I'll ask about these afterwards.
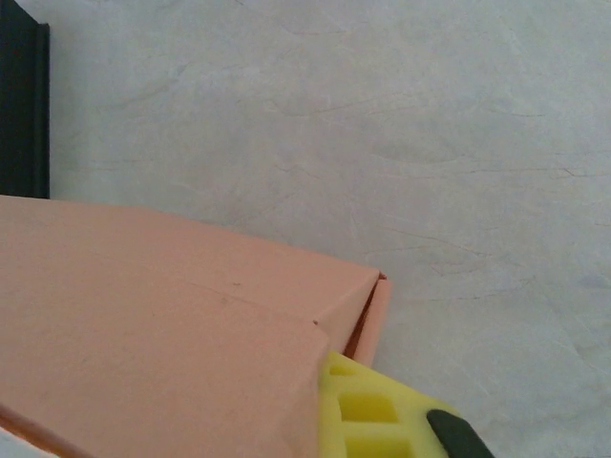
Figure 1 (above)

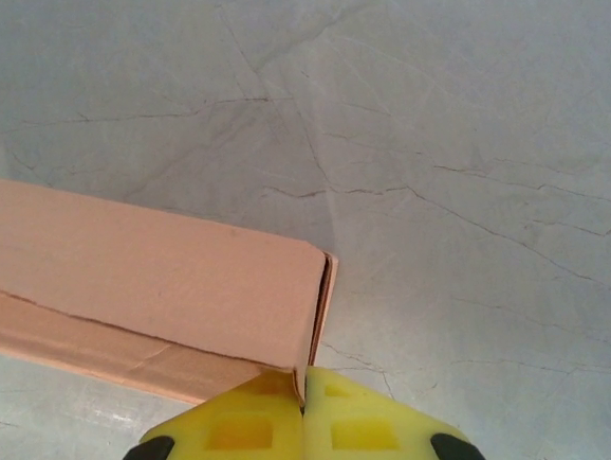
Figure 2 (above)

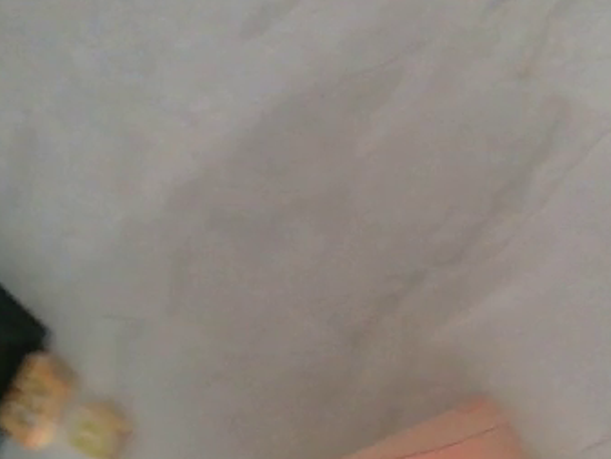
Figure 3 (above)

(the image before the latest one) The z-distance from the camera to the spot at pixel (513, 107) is 0.199 metres.
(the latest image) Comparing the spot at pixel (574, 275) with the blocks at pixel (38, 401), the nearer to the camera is the spot at pixel (574, 275).
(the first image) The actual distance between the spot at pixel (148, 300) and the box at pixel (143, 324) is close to 0.010 metres.
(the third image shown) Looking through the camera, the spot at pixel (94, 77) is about 0.425 metres away.
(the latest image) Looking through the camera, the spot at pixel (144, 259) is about 0.419 metres away.
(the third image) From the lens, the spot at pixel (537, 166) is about 0.310 metres away.
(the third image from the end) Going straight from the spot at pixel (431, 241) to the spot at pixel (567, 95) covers 0.120 metres.
